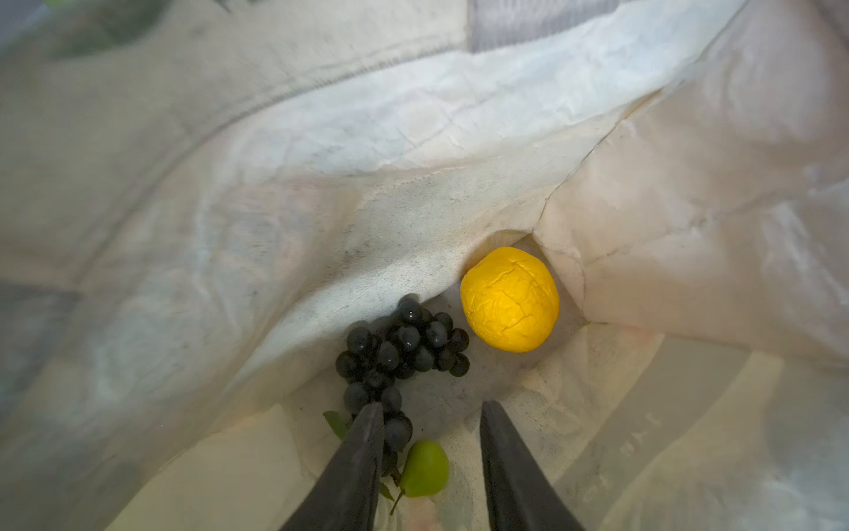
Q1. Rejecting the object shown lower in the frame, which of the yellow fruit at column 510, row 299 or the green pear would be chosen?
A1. the yellow fruit

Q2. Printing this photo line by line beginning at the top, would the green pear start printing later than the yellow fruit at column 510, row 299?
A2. yes

